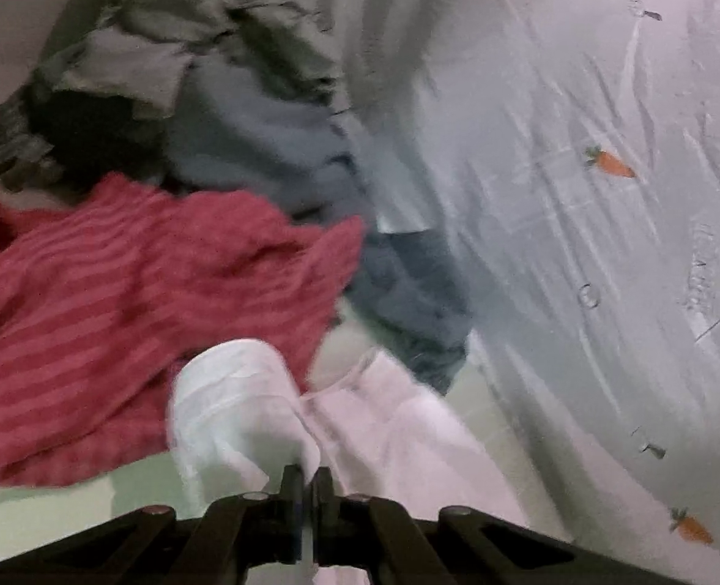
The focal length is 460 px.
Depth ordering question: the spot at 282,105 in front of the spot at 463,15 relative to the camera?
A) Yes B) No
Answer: A
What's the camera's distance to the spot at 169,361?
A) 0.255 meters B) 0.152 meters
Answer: A
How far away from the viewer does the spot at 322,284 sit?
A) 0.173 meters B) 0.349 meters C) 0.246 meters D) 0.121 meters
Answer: B
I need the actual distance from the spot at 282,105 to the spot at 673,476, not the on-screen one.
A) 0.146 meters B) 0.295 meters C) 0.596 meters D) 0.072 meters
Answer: C
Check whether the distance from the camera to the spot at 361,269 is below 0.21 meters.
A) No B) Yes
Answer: A
